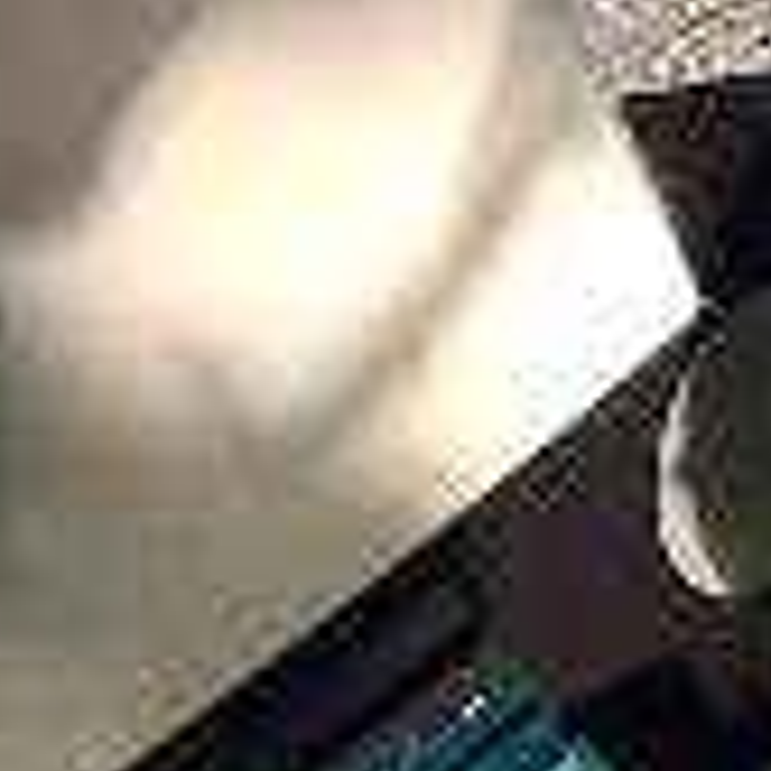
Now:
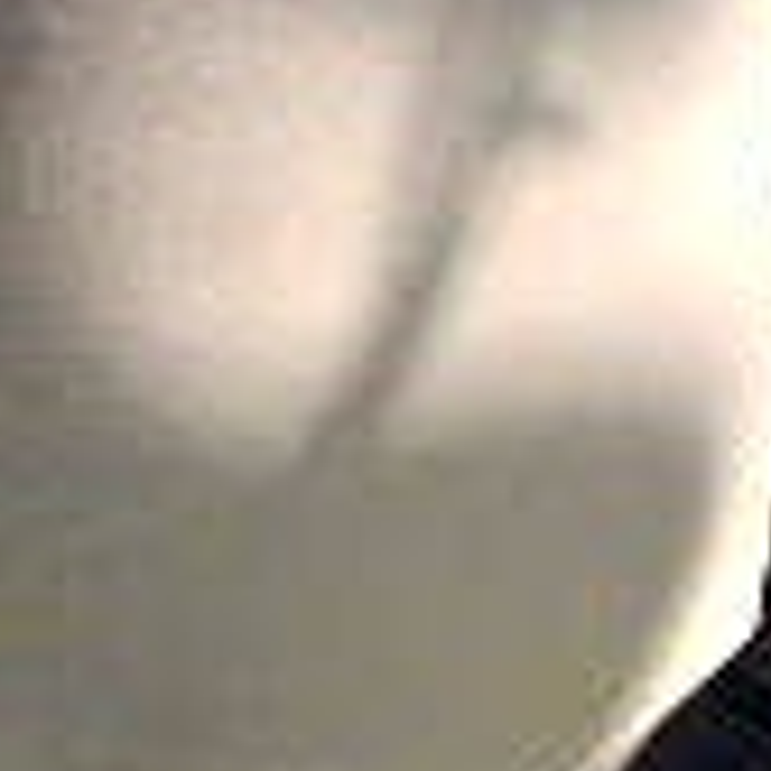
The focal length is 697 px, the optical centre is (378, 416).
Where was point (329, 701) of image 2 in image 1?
out of view
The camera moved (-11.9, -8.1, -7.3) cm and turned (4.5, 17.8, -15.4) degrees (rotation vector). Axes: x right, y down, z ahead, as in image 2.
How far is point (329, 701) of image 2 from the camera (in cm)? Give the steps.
Match in image 1: out of view, so can't triangulate
Estimated depth ≈ 13.0 cm
